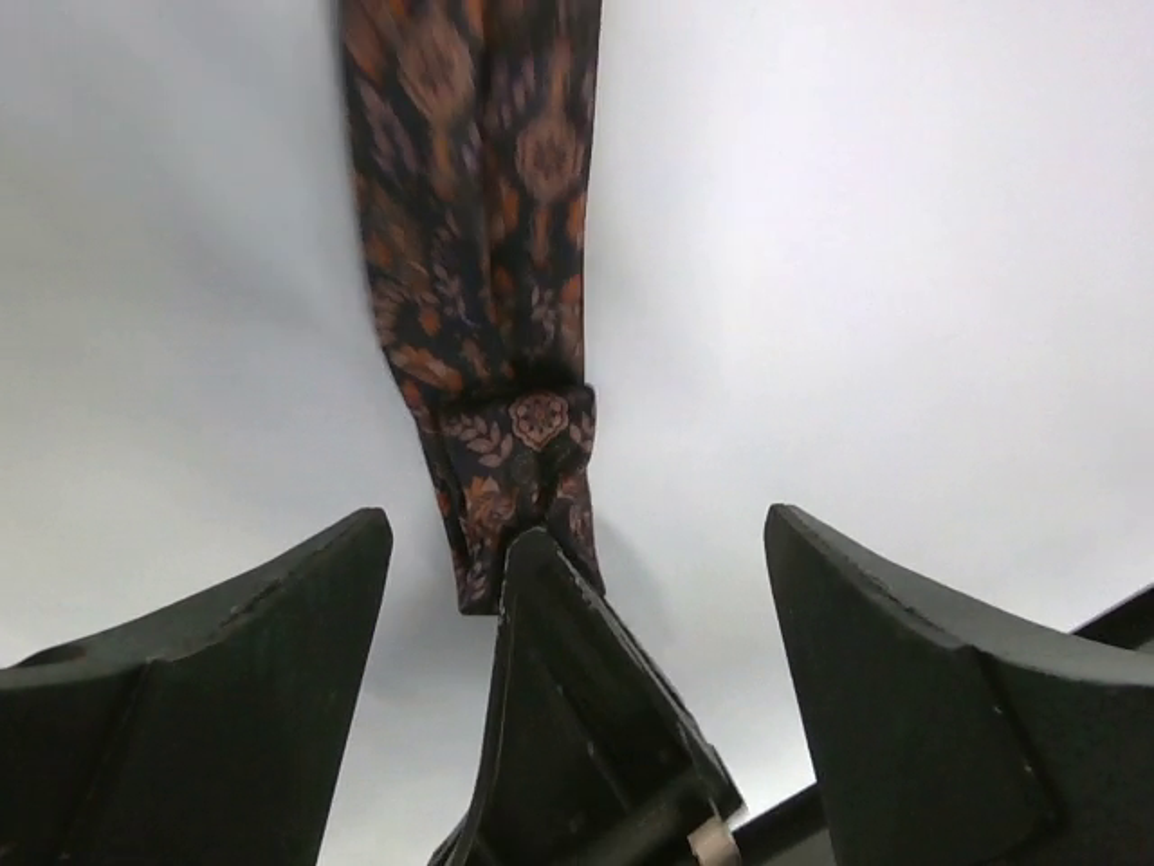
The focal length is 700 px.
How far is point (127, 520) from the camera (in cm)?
21.4
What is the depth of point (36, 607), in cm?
22.5
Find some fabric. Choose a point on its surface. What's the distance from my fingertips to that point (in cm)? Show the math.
Where the fingertips would meet: pixel (575, 511), depth ≈ 14.9 cm
Fabric: pixel (471, 94), depth ≈ 16.3 cm
Ahead = object depth - fingertip depth = 16.3 - 14.9 = 1.4 cm
Right of the fingertips ≈ -2.4 cm
Down from the fingertips ≈ -9.5 cm
Distance = sqrt(ahead^2 + right^2 + down^2) = sqrt(1.4^2 + (-2.4)^2 + (-9.5)^2) = 9.9 cm
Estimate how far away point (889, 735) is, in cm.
8.9
